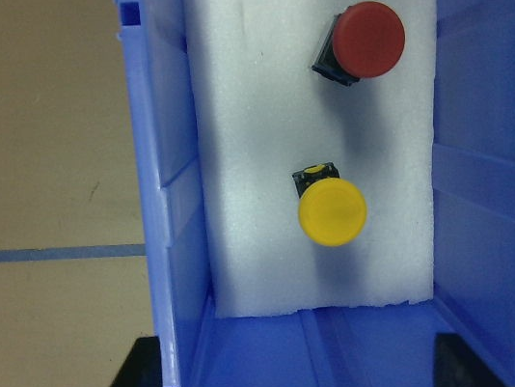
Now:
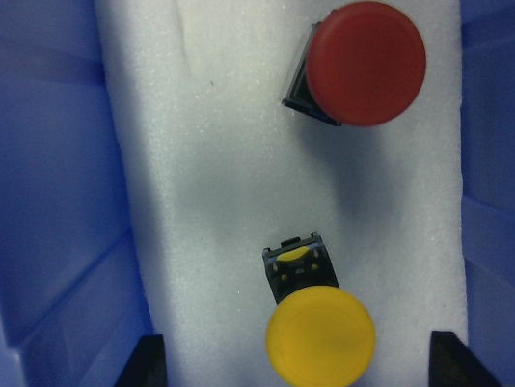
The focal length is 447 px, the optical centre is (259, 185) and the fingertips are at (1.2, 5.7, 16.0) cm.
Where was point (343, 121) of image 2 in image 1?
[354, 76]
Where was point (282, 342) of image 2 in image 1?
[308, 210]
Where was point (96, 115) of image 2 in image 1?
[183, 71]
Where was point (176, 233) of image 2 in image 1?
[230, 159]
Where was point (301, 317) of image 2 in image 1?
[321, 195]
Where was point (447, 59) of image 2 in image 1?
[425, 44]
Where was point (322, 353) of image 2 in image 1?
[333, 219]
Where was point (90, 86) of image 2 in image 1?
[180, 51]
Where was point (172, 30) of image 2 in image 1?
[236, 15]
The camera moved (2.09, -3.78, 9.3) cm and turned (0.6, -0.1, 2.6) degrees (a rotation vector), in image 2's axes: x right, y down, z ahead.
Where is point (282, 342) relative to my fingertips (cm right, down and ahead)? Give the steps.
In image 1: (308, 210)
Lens distortion: small
Corrected for the turn = (308, 210) rotated by (-0.6, 0.1, -2.6) degrees = (310, 212)
Parallax in y = 212 − 342 = -130 px
Pixels from centre = 212 − 185 = 27 px
Depth = (focal length × move down − pixels from centre × move ahead) ÷ parallax = (447 × (-3.78) − 27 × 9.3) ÷ (-130) = (-1689.66 − 251.1) ÷ (-130) = -1940.76 ÷ (-130) = 14.9 cm
Right of the camera = (x − centre x) × depth ÷ focal length = (282 − 259) × 14.9 ÷ 447 = 0.8 cm
Down from the camera = (y − centre y) × depth ÷ focal length = (342 − 185) × 14.9 ÷ 447 = 5.2 cm
Offset = (right, down, depth) − fingertips = (0.8, 5.2, 14.9) − (1.2, 5.7, 16.0) = (-0.4, -0.5, -1.1) cm
If I closed now, would that point be between the fingertips? yes
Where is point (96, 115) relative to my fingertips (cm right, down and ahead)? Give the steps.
In image 1: (183, 71)
Lens distortion: small
Corrected for the turn = (183, 71) rotated by (-0.6, 0.1, -2.6) degrees = (179, 80)
Parallax in x = 179 − 96 = 83 px
Pixels from centre = 179 − 259 = -80 px
Depth = (focal length × move right − pixels from centre × move ahead) ÷ parallax = (447 × 2.09 − (-80) × 9.3) ÷ 83 = (934.23 − (-744)) ÷ 83 = 1678.23 ÷ 83 = 20.2 cm
Right of the camera = (x − centre x) × depth ÷ focal length = (96 − 259) × 20.2 ÷ 447 = -7.4 cm
Down from the camera = (y − centre y) × depth ÷ focal length = (115 − 185) × 20.2 ÷ 447 = -3.2 cm
Offset = (right, down, depth) − fingertips = (-7.4, -3.2, 20.2) − (1.2, 5.7, 16.0) = (-8.6, -8.9, 4.2) cm
If I closed now, would that point be between the fingertips? no
